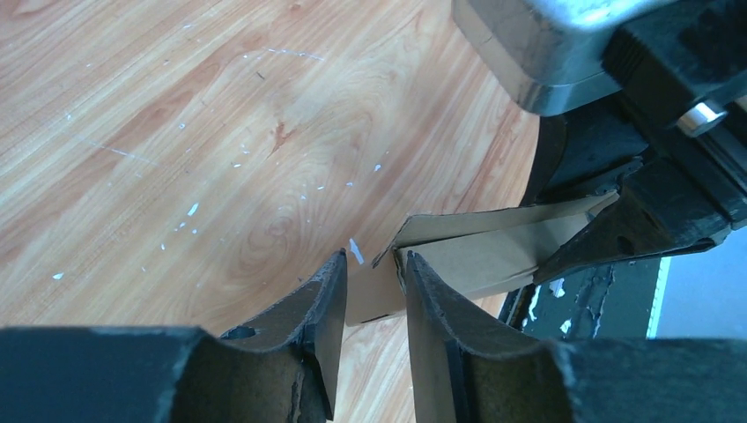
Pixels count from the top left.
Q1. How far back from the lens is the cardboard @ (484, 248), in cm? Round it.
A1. 18

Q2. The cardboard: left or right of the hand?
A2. right

